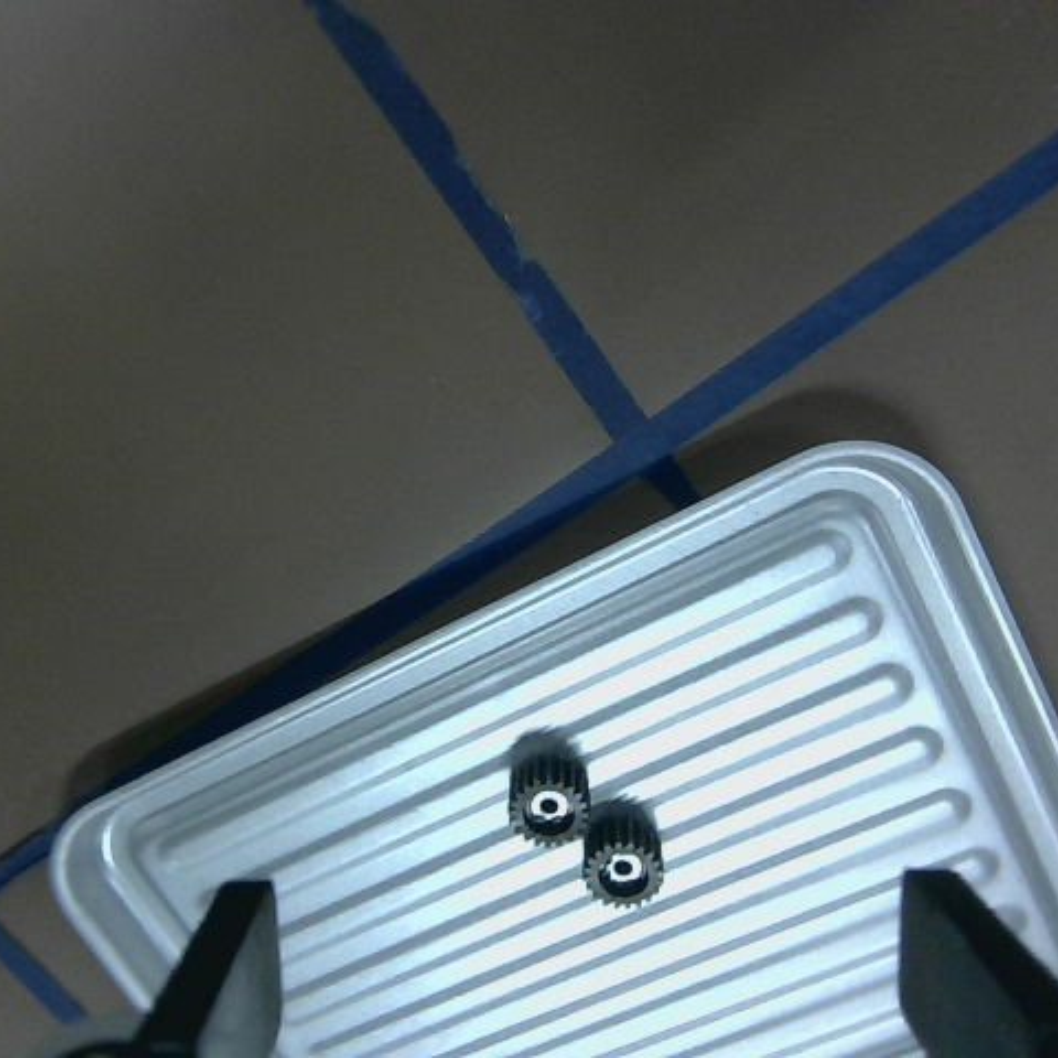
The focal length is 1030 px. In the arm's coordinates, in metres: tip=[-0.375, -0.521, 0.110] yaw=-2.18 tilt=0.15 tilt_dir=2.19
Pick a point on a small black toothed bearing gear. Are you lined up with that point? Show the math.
Small black toothed bearing gear: pixel (622, 869)
Spot straight below the gripper: (574, 643)
Gap right in the image ≈ 0.012 m
Gap up in the image ≈ -0.062 m
Image right, in the arm's axes = (cos(yaw), sin(yaw)) = (cos(-2.18), sin(-2.18)) = (-0.572, -0.820)
Image up, in the arm's axes = (-sin(yaw), cos(yaw)) = (0.820, -0.572)
Move = gap right × image right + gap up × image up = 0.012 × (-0.572, -0.820) + (-0.062) × (0.820, -0.572) = (-0.058, 0.026) m
New position = tip + move = (-0.375, -0.521) + (-0.058, 0.026) = (-0.433, -0.495) m
Length of the move = √((-0.058)² + 0.026²) = 0.064 m
Lined up (within 0.02 m)? 0.064 ≥ 0.02, so no
